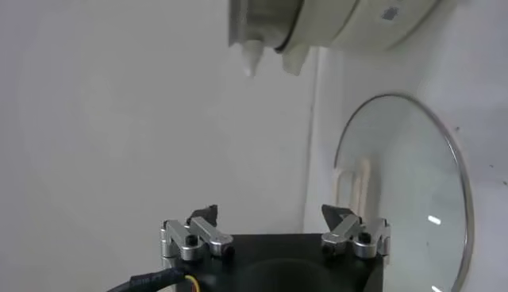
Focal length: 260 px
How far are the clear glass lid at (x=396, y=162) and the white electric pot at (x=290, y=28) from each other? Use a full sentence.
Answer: Measured point to point, the clear glass lid at (x=396, y=162) and the white electric pot at (x=290, y=28) are 21.2 centimeters apart.
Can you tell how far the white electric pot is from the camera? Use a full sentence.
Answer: The white electric pot lies at roughly 29.4 centimeters from the camera.
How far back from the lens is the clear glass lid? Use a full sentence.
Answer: The z-distance from the camera to the clear glass lid is 33.3 centimeters.
